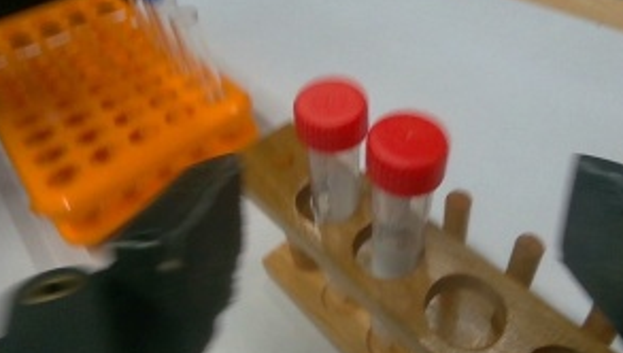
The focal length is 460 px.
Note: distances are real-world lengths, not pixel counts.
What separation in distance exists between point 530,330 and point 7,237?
298 millimetres

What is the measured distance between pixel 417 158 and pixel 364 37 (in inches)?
12.23

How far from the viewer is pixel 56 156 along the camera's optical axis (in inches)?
10.65

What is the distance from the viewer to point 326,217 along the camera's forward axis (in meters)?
0.155

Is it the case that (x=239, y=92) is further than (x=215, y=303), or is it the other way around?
(x=239, y=92)

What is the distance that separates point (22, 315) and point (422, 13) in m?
0.408

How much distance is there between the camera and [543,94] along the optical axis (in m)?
0.308

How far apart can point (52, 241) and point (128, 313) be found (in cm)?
25.1

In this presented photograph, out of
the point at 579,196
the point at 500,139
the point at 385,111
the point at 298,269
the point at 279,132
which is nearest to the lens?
the point at 579,196

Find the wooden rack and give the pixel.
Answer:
(460,328)

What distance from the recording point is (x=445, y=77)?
339 millimetres

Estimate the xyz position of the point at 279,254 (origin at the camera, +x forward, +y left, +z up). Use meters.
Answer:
(0.237, 0.015, -0.039)

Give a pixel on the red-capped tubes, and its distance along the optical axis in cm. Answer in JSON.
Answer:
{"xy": [405, 158], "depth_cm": 10.8}

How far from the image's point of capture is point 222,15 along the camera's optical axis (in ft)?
1.504

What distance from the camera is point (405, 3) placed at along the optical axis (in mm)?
426

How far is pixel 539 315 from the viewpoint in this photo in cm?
12.2

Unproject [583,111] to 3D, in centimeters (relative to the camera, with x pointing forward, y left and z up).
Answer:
(29.1, -18.3, 4.3)

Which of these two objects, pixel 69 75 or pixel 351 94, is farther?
pixel 69 75

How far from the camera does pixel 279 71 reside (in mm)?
378
